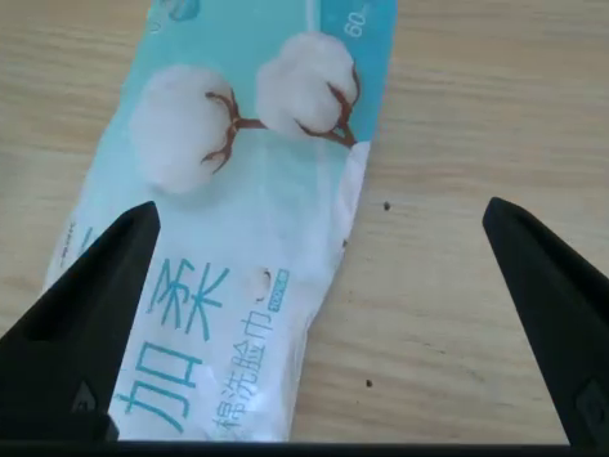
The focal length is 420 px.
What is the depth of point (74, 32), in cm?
24.7
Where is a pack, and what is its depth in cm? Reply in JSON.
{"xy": [231, 259], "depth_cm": 14.7}
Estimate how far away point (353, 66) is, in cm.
16.8
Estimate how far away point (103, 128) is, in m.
0.23
